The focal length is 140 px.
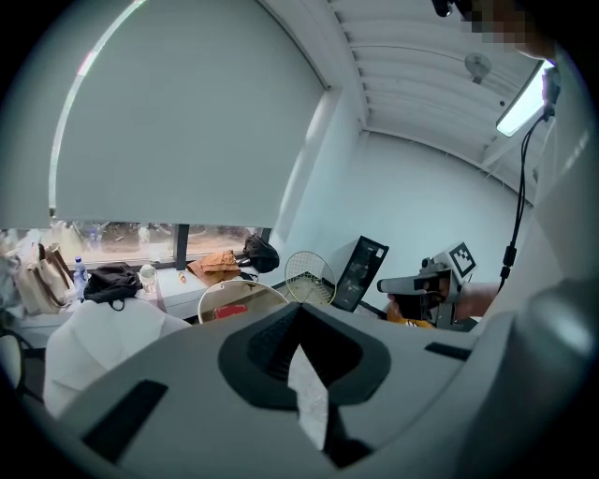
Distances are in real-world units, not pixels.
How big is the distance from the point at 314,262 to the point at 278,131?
78.37 inches

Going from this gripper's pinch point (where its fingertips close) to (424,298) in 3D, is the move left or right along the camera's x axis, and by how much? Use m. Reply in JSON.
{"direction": "right", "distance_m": 0.236}

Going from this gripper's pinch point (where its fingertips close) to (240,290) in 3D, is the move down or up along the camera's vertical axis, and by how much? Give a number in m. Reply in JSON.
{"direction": "down", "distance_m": 0.381}

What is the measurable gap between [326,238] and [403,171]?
1.630 meters

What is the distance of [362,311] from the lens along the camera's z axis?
6.408ft

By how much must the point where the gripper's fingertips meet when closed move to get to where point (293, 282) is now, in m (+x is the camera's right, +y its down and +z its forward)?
(-0.087, 0.612, 1.927)

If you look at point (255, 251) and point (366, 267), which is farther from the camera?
point (366, 267)

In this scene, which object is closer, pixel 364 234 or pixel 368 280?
pixel 368 280

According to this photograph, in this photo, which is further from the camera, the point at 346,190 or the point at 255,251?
the point at 346,190

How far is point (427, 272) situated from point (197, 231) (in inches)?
58.57

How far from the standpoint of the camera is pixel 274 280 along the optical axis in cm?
166.2

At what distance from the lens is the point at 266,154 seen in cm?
107.1

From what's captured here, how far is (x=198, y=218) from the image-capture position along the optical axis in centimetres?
84.7

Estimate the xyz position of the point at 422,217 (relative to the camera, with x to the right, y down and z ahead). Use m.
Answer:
(1.785, -0.287, 1.642)

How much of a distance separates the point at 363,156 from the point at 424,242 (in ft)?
5.358

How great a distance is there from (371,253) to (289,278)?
45.96 inches

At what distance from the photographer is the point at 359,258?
172.5 cm

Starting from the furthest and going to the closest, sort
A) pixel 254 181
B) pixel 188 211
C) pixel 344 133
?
pixel 344 133 → pixel 254 181 → pixel 188 211

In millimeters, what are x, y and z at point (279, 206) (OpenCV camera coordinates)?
(-209, -336, 1490)

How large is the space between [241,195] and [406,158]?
2.379 metres

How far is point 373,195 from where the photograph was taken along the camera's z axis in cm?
197.0

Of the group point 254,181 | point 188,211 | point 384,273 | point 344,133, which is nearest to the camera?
point 188,211

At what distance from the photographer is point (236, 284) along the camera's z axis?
3.328 feet

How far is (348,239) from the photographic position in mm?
2166

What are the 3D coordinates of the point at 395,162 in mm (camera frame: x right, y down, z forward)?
(1497, -1166, 1784)

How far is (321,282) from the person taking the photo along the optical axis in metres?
2.308

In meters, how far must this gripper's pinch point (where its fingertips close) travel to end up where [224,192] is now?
1.054
